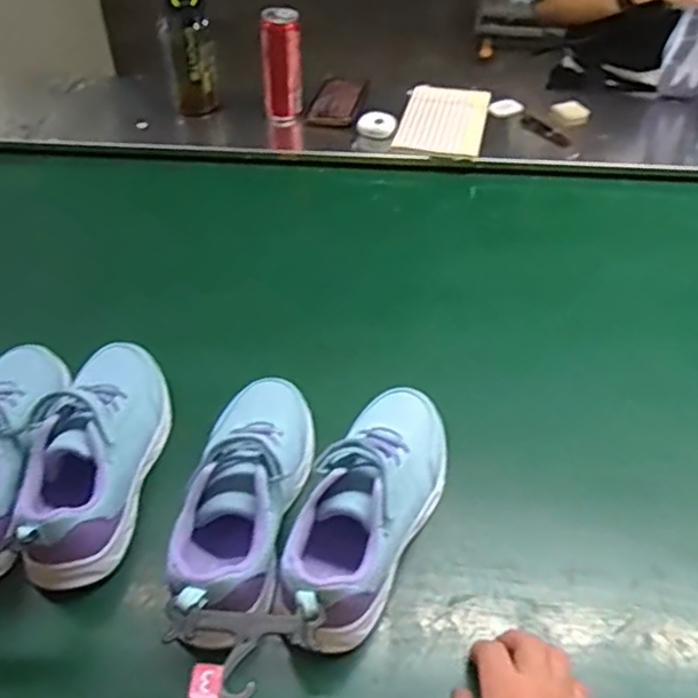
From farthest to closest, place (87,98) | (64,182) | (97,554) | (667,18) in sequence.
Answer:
(87,98) → (667,18) → (64,182) → (97,554)

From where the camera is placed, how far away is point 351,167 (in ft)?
3.529

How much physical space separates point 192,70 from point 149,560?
0.748m

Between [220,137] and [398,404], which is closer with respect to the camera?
[398,404]

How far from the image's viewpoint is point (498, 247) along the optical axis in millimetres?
912

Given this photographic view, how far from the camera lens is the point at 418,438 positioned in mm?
615

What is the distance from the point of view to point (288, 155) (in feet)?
3.480

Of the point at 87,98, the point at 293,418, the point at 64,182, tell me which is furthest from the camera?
the point at 87,98

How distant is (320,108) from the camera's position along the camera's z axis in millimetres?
1103

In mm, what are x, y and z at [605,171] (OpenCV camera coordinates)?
(380, -263, 1050)

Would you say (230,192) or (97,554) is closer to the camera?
(97,554)

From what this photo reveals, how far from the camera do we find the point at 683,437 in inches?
29.85

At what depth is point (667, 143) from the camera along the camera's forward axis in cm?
117.1

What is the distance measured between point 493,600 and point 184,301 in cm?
76.9

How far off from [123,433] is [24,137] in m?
0.665

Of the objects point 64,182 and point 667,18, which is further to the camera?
point 667,18

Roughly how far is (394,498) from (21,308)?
2.396 feet

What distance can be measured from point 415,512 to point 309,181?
2.125ft

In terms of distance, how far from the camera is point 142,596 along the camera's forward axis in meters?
0.563

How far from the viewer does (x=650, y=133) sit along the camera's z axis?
3.816 ft

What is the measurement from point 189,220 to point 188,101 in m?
0.182

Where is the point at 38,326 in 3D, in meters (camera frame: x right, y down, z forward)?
(-0.466, -0.033, 1.064)

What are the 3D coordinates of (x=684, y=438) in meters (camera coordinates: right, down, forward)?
(0.358, 0.096, 0.757)
